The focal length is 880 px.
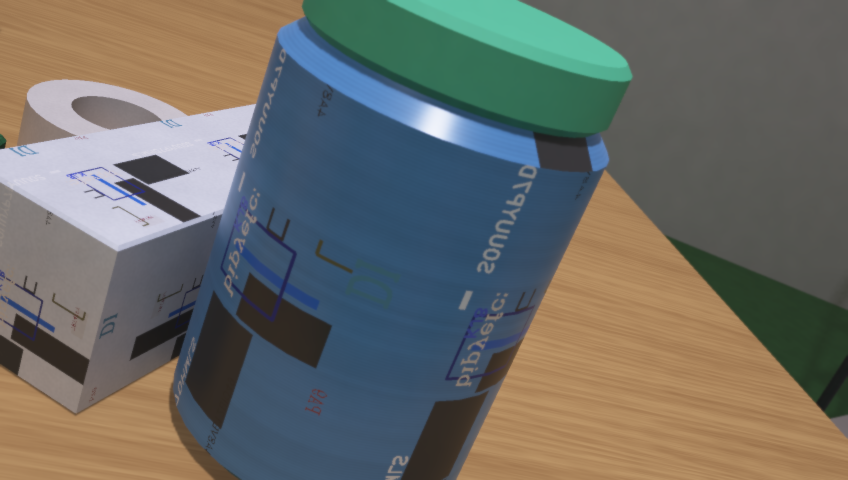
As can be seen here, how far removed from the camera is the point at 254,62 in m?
0.508

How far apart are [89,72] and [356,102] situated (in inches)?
10.95

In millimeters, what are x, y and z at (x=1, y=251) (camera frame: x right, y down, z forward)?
(-93, 3, 195)

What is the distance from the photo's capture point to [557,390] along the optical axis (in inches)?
11.45

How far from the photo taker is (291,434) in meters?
0.184

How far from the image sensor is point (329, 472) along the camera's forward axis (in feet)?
0.613

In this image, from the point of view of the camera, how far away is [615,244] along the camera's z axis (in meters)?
0.450

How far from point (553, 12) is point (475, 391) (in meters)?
3.395

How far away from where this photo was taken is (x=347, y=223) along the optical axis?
0.167 m

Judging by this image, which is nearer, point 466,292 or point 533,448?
point 466,292

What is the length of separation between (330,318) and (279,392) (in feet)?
0.070

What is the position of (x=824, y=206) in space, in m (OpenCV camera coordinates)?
(1.594, -0.133, 3.522)

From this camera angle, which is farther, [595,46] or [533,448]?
[533,448]

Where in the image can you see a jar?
[391, 234]

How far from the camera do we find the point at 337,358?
0.176 m

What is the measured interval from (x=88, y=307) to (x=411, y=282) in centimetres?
7.3

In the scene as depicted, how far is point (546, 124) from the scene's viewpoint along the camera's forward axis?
16.4 cm

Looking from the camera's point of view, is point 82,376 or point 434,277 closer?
point 434,277
